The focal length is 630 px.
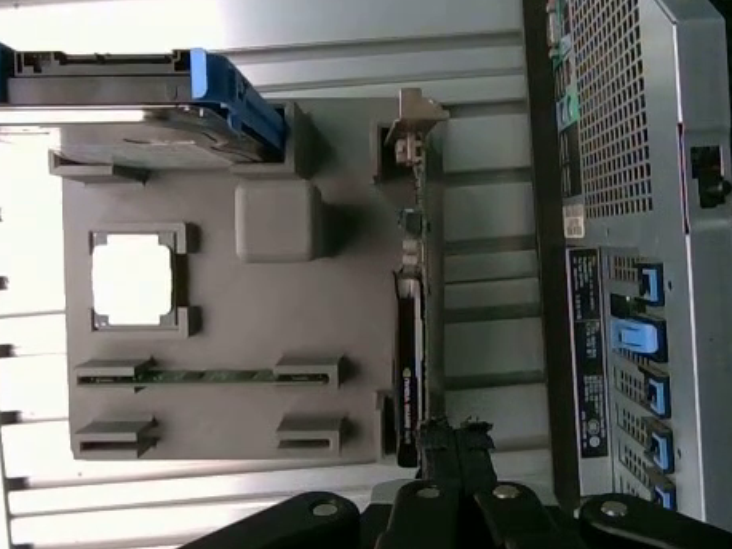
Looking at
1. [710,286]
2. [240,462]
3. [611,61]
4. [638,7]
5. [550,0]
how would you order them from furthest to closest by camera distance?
[240,462] > [550,0] > [611,61] > [638,7] > [710,286]

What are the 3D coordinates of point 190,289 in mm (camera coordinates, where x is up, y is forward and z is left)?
(-9, 371, 100)

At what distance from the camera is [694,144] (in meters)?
0.191

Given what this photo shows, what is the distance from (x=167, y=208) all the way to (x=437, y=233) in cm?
15.6

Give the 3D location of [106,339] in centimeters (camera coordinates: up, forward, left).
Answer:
(-3.7, 36.9, 14.7)

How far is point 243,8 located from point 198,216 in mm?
123

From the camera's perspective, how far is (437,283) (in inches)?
14.17

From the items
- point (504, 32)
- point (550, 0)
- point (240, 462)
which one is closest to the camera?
point (550, 0)

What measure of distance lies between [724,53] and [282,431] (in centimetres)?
27.7

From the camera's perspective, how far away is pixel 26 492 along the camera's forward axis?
1.294 feet

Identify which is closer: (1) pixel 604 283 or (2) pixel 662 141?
(2) pixel 662 141

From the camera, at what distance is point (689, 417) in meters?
0.201

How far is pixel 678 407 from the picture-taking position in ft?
0.682

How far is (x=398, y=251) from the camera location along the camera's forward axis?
0.363 m

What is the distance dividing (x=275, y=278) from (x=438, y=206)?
0.336ft

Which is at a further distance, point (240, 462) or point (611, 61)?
point (240, 462)

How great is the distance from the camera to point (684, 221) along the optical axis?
0.636ft

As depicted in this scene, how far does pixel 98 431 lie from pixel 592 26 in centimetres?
32.8

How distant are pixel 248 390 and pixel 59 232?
14.4 cm

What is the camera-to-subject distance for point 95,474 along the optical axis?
39.1 cm

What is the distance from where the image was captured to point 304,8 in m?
0.364

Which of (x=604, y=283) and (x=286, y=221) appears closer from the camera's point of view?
(x=286, y=221)

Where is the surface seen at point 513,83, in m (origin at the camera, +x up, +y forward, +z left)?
(0.111, 0.357, -0.086)
